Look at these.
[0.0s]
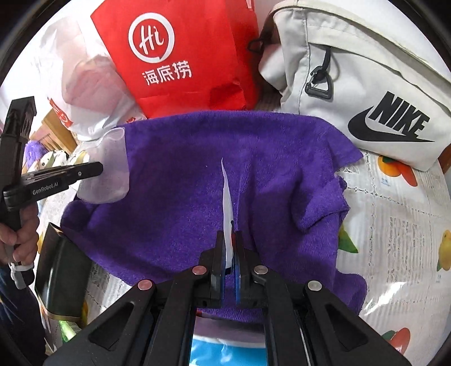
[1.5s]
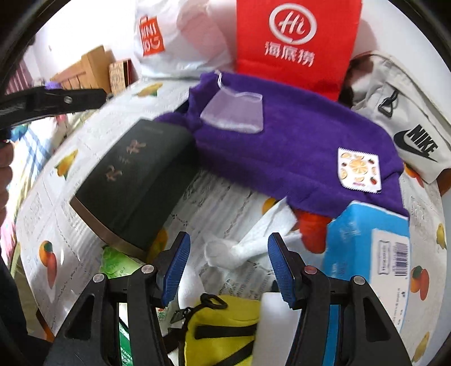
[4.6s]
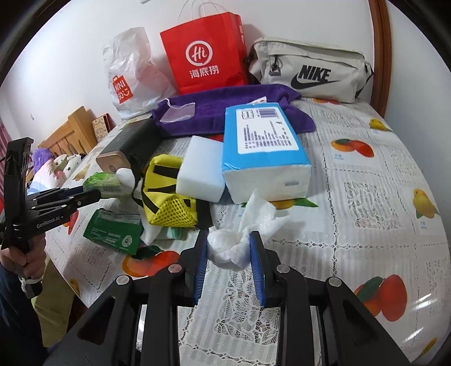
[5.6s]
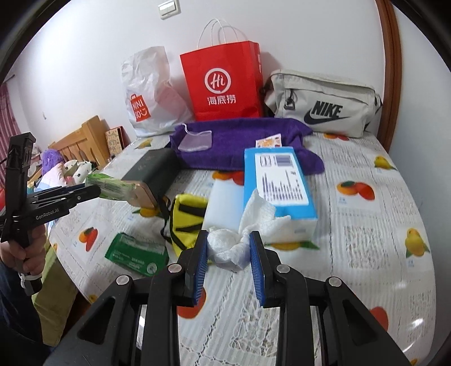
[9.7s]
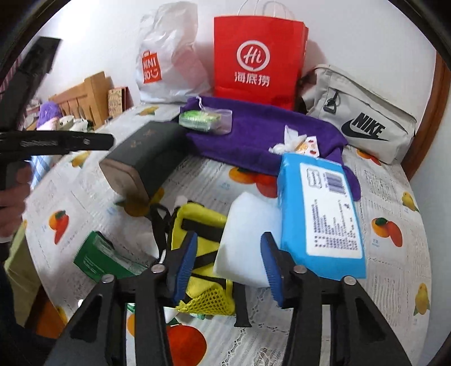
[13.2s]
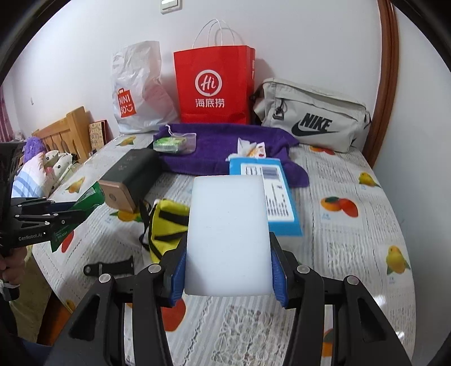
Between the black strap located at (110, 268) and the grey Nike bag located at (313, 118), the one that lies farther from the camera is the grey Nike bag.
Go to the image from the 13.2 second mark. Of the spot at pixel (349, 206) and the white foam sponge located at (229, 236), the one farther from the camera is the spot at pixel (349, 206).
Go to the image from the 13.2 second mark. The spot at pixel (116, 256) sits 211 millimeters from the camera.
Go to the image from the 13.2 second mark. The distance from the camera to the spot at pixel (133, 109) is 457 millimeters.
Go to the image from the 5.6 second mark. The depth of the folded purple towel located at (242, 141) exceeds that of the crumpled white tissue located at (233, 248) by 331 millimeters.
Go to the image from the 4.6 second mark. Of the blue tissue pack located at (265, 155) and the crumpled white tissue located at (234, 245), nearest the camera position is the crumpled white tissue.
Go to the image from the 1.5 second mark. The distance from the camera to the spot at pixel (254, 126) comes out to 228 millimeters.
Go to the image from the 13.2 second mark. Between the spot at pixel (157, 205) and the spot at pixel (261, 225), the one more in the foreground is the spot at pixel (261, 225).
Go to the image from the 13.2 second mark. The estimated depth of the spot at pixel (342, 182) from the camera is 340 millimeters.
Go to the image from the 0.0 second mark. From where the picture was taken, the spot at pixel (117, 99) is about 264 millimeters away.
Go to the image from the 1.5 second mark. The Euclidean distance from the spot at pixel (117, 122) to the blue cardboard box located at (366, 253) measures 400 millimeters.
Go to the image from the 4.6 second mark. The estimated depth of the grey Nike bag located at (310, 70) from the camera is 340 millimeters.
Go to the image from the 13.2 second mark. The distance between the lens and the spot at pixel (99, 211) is 276 millimeters.
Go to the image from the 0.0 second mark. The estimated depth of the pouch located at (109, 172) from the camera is 190 millimeters.
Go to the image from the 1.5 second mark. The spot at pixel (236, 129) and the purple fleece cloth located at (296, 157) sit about 89 millimeters from each other.
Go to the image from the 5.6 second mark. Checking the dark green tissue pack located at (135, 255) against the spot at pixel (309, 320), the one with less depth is the spot at pixel (309, 320).
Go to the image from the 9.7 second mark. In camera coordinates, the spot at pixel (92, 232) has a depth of 176 millimeters.
